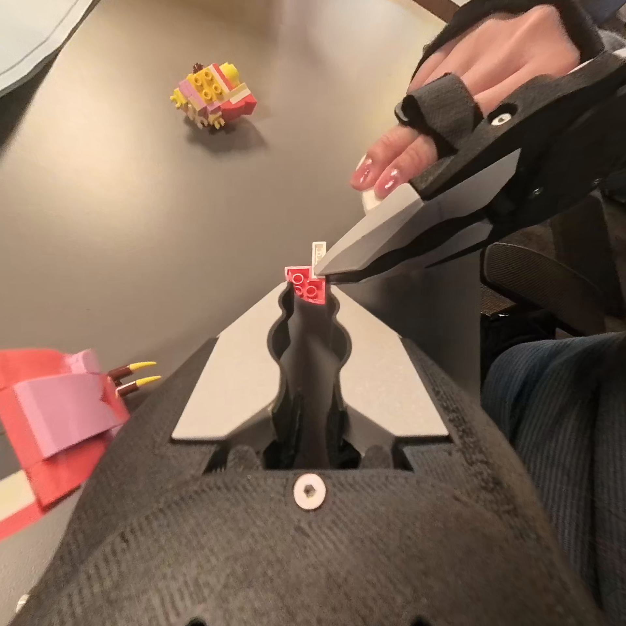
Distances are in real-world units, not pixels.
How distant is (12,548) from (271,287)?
0.518 feet

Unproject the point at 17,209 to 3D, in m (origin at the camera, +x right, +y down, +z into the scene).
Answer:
(-0.151, -0.053, 0.134)

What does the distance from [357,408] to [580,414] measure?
9.65 inches

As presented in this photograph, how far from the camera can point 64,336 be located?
0.128 metres

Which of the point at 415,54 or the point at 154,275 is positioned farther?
the point at 415,54

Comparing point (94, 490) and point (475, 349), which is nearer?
point (94, 490)

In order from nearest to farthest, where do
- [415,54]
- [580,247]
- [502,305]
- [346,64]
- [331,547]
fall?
[331,547], [346,64], [415,54], [502,305], [580,247]

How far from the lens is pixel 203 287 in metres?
0.154

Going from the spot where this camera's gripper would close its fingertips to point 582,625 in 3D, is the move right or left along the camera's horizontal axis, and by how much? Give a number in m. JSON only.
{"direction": "right", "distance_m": 0.039}

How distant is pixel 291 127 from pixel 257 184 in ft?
0.208

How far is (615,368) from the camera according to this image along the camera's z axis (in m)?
0.199

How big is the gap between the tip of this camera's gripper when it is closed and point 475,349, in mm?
147

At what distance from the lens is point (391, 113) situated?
0.247 m

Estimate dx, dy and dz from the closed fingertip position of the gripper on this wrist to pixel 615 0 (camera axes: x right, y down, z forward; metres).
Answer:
(2.695, -2.764, 2.186)

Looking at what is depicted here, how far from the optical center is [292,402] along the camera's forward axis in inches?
6.06

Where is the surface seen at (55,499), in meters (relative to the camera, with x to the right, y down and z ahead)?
(-0.050, 0.036, 0.051)

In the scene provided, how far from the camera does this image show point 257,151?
190mm

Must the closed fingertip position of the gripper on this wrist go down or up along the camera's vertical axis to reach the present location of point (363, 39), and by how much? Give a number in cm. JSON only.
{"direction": "up", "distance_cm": 25.7}

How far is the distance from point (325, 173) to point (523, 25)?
0.404 ft

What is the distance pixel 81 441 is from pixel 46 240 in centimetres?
13.0

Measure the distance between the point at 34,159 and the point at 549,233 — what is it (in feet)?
6.644

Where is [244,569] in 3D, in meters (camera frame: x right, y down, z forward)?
(-0.011, 0.040, 0.041)

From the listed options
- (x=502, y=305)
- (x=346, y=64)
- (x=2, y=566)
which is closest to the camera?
(x=2, y=566)

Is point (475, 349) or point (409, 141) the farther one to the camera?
point (475, 349)

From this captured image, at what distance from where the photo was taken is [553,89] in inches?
3.59

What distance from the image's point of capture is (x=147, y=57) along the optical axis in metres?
0.180

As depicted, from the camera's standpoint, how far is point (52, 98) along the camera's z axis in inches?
6.04
